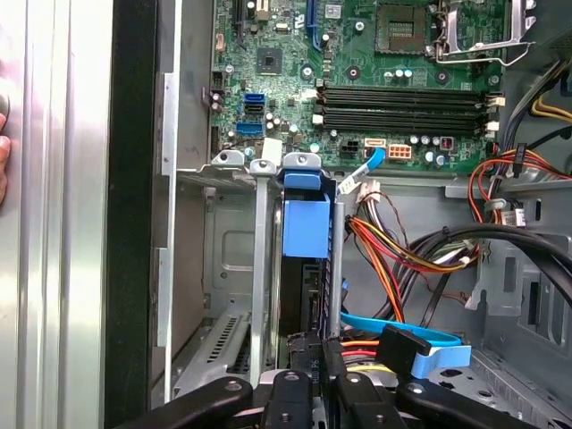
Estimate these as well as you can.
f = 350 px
Of the two, the grey metal drive cage @ x=258, y=268 and pixel x=68, y=245, which is closest to the camera?
Answer:
the grey metal drive cage @ x=258, y=268
How far is the disk @ x=302, y=268 to the grey metal drive cage @ x=258, y=268, in inches?
Answer:
0.8 inches
What depth does the camera see pixel x=128, y=128 at, in inches?
Answer:
5.8 inches
Quick one: how much further out is pixel x=57, y=123 than pixel x=180, y=277, in inches?
Answer:
3.4 inches
How far is the disk @ x=302, y=268 from where the picture was taken, in inches?
Answer:
6.7 inches
Looking at this photo, what's the depth of pixel x=164, y=285, in inches?
Answer:
6.2 inches
ok so pixel x=282, y=411 and pixel x=429, y=354, which one is further away from the camera in this shot
Answer:
pixel x=429, y=354
